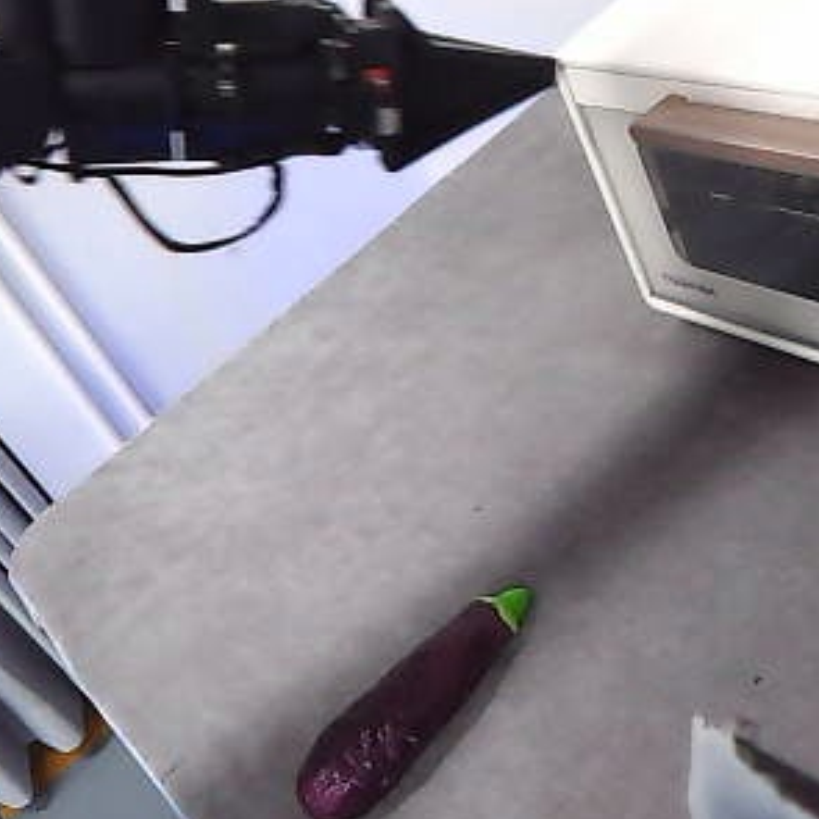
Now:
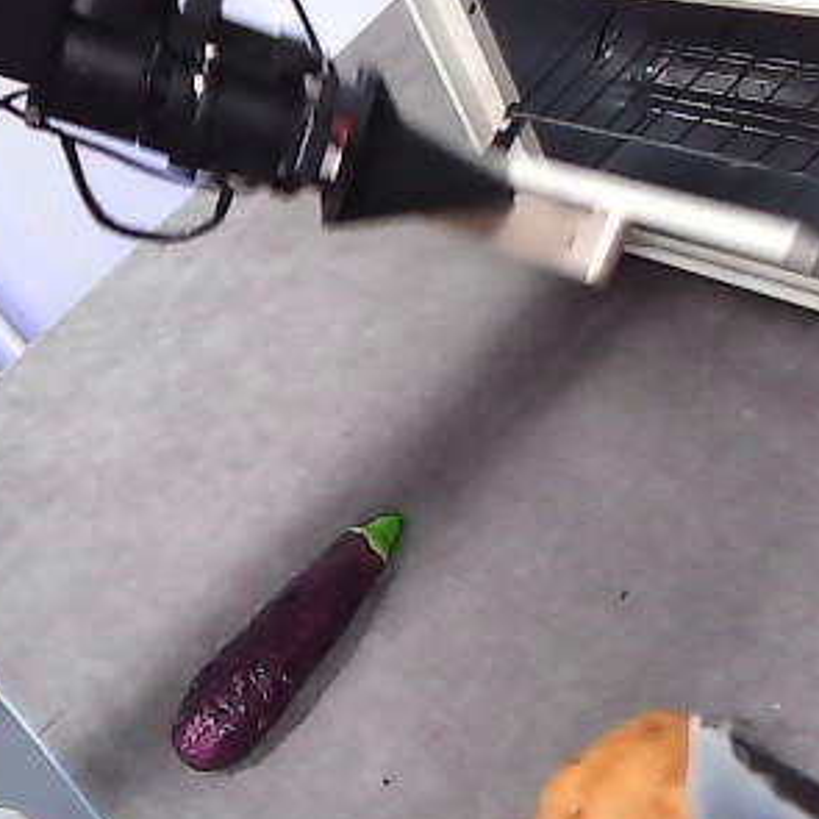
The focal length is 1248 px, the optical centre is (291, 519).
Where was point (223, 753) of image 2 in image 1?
[346, 808]
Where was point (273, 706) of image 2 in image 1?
[397, 766]
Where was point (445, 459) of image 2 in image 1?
[577, 537]
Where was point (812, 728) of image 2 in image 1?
out of view
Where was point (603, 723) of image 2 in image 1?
hidden
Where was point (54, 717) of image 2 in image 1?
[176, 763]
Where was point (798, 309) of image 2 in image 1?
out of view
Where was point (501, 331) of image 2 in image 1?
[636, 417]
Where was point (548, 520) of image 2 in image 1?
[680, 602]
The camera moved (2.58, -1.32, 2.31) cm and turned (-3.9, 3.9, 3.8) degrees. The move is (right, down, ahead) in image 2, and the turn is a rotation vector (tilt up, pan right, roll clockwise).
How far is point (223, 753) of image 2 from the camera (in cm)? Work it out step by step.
Match in image 1: (346, 808)
Lens distortion: small
Without the rotation = (346, 808) rotated by (3.9, -3.9, -3.8) degrees = (277, 718)
Disparity in x = 277 - 223 = 54 px
Pixels from centre = 277 - 291 = -14 px
Depth = (focal length × move right - pixels from centre × move ahead) / disparity = (1248 × 2.58 - (-14) × 2.31) / 54 = (3219.84 - (-32.34)) / 54 = 3252.18 / 54 = 60.2 cm
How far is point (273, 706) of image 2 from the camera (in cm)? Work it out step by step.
Match in image 1: (397, 766)
Lens distortion: small
Without the rotation = (397, 766) rotated by (3.9, -3.9, -3.8) degrees = (324, 673)
Disparity in x = 324 - 273 = 51 px
Pixels from centre = 324 - 291 = 33 px
Depth = (focal length × move right - pixels from centre × move ahead) / disparity = (1248 × 2.58 - 33 × 2.31) / 51 = (3219.84 - 76.23) / 51 = 3143.61 / 51 = 61.6 cm
